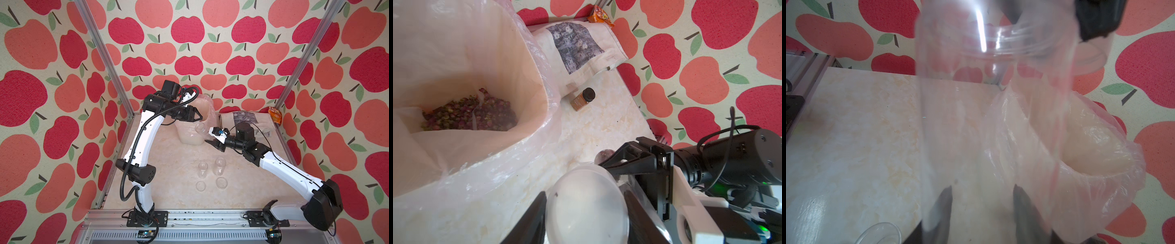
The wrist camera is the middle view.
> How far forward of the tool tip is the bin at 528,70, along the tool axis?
About 16.0 centimetres
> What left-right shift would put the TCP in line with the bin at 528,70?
Left 8.9 centimetres
